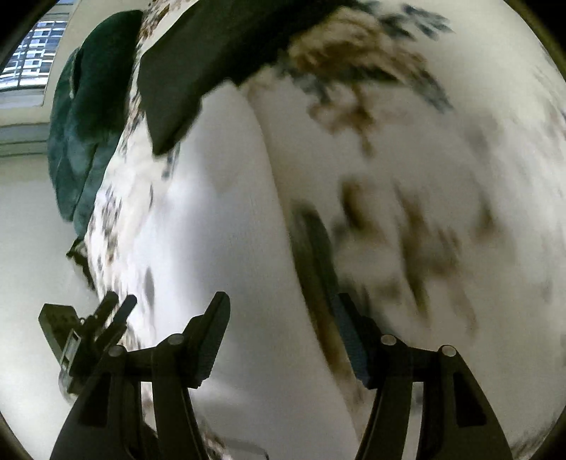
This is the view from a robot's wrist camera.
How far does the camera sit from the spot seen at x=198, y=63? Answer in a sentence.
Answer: From the look of it, the spot seen at x=198, y=63 is 18.9 centimetres from the camera.
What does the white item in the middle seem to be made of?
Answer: It seems to be made of soft fabric.
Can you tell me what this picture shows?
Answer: A black robotic gripper is poised over a crumpled white cloth item lying on a floral-patterned fabric, with dark cloth items near the top and left.
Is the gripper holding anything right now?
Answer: No, the gripper's fingers are open and don't appear to be holding anything.
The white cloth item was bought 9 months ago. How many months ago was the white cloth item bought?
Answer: It was bought 9 months ago.
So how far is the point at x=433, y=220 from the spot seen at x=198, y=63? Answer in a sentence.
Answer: The spot seen at x=198, y=63 lies at a distance from the point at x=433, y=220 of about 30.6 centimetres.
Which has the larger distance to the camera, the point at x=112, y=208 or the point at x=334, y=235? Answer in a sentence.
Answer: Between the point at x=112, y=208 and the point at x=334, y=235, the more distant from the lens is the point at x=112, y=208.
